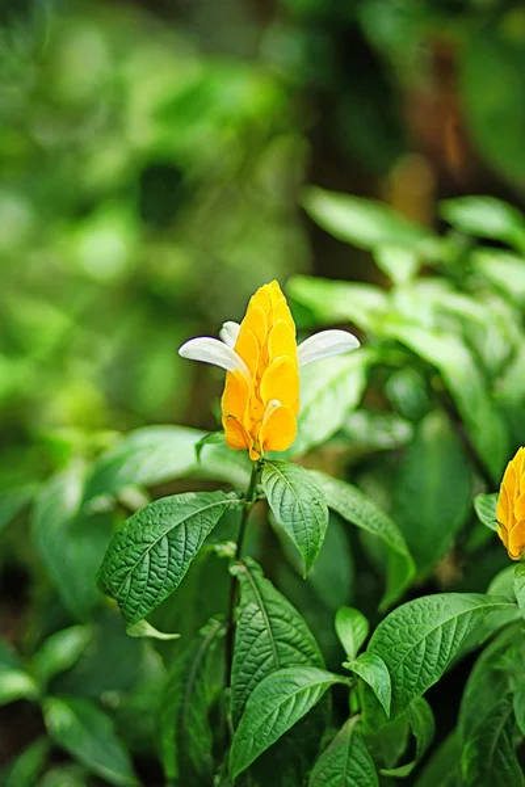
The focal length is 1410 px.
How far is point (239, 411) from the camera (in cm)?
69.4
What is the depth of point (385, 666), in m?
0.671
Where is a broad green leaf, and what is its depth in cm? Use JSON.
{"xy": [265, 635], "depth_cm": 70.3}
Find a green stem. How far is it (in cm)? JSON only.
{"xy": [232, 580], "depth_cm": 74.3}
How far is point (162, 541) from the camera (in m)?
0.677
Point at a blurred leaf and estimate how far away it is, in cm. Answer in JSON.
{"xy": [433, 491], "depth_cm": 86.7}
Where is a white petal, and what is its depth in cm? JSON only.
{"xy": [213, 354], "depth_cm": 67.5}
